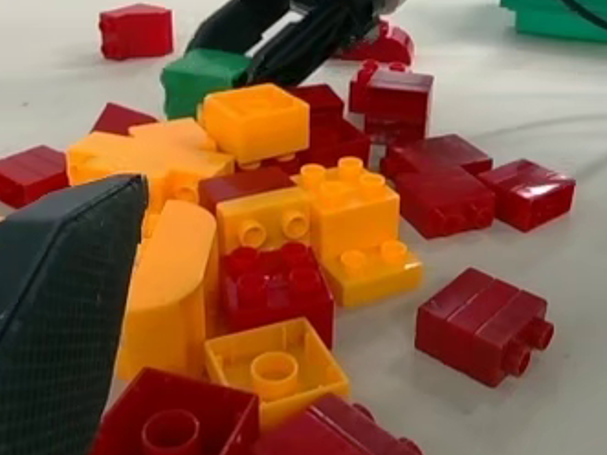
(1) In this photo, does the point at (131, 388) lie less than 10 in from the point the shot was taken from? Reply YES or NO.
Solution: YES
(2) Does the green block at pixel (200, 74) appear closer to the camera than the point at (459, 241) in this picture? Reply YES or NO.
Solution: NO
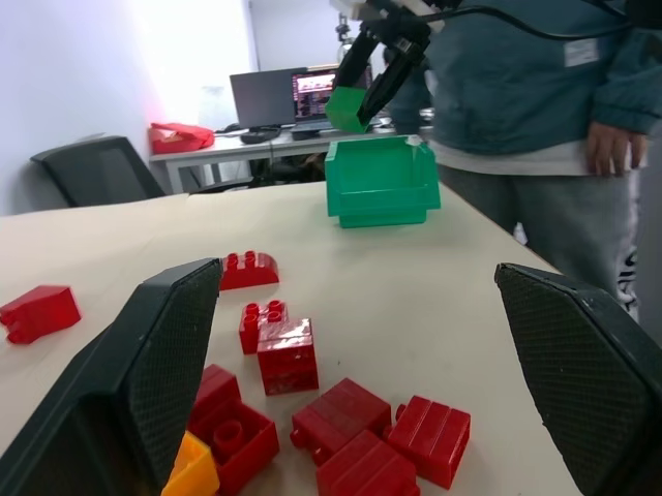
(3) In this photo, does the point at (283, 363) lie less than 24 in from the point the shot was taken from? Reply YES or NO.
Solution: YES
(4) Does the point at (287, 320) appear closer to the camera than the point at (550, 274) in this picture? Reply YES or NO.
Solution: NO
